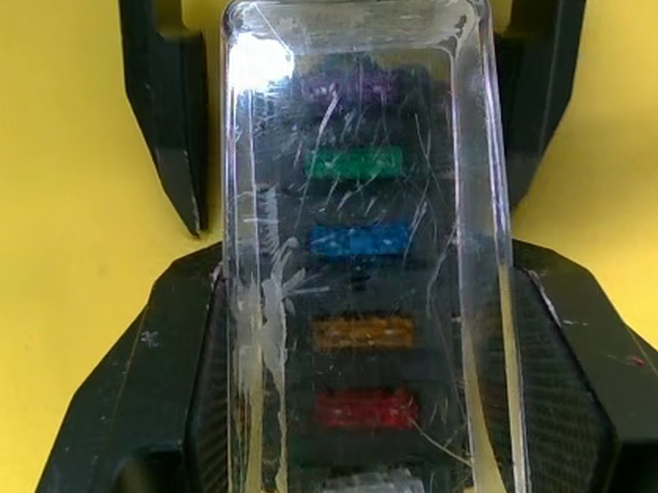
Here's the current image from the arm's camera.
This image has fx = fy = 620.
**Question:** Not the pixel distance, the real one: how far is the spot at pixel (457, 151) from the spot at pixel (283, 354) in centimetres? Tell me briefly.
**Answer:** Around 4.0 centimeters, point to point.

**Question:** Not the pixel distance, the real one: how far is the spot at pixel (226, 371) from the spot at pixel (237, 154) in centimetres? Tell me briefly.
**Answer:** Around 3.3 centimeters, point to point.

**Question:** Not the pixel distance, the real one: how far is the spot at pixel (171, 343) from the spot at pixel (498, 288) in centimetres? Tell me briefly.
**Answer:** Around 4.5 centimeters, point to point.

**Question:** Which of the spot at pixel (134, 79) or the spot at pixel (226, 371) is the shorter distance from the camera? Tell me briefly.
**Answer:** Should be the spot at pixel (226, 371).

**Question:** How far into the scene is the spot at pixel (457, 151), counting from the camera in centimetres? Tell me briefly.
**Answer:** I'd estimate 9.3 centimeters.

